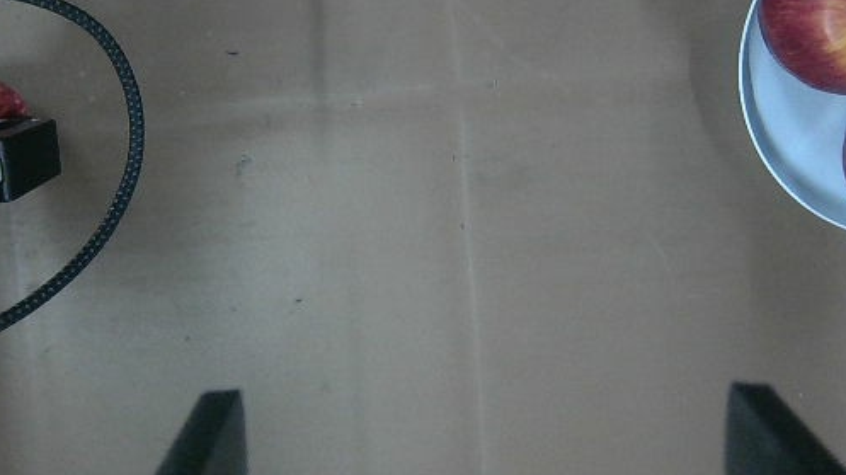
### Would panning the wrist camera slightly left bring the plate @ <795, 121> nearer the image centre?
No.

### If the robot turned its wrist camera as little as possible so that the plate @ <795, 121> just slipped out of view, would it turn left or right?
Left.

